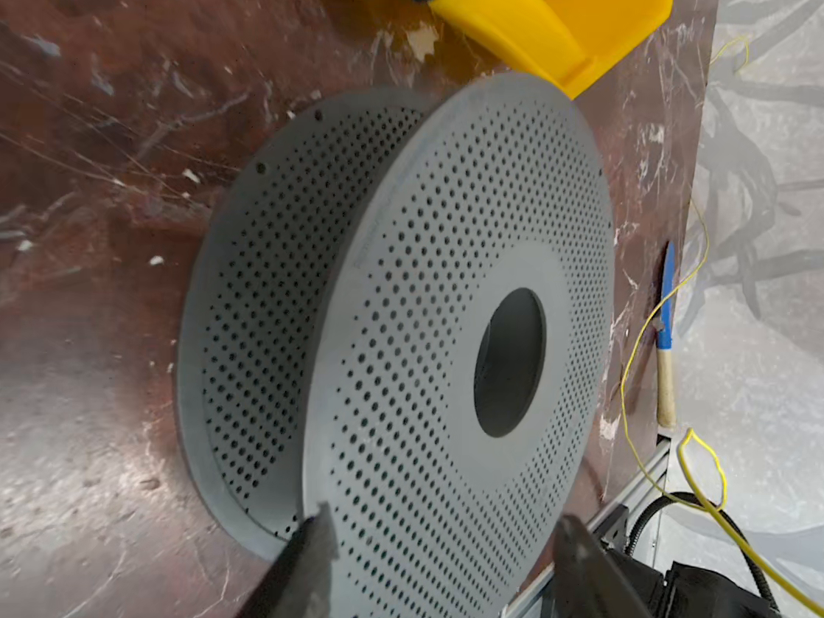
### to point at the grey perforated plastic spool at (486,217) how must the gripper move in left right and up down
right 1.6 cm, then up 2.7 cm

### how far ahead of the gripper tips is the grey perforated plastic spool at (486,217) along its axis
8.9 cm

